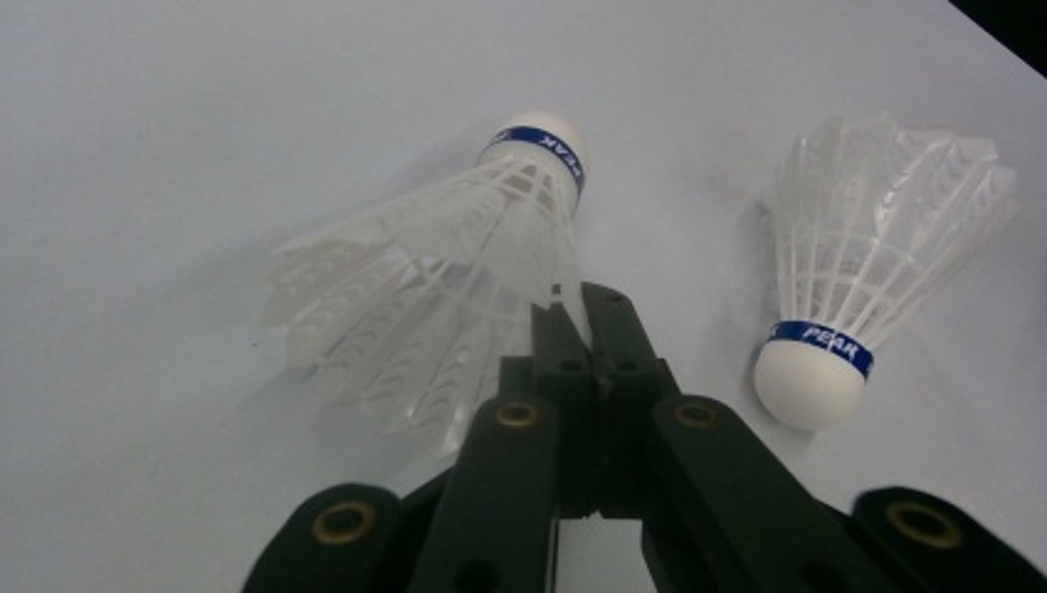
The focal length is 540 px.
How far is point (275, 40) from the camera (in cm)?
14.9
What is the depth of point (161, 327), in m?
0.107
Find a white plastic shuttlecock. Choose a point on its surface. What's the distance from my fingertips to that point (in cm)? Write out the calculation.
Where the fingertips would meet: at (573, 327), depth ≈ 11.2 cm
White plastic shuttlecock: at (892, 203), depth ≈ 13.6 cm
Forward = object depth - fingertip depth = 13.6 - 11.2 = 2.4 cm
Right of the fingertips ≈ 8.4 cm
Down from the fingertips ≈ -3.0 cm
Straight-line distance = sqrt(forward^2 + right^2 + down^2) = sqrt(2.4^2 + 8.4^2 + (-3.0)^2) = 9.2 cm
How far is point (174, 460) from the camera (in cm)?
9.8
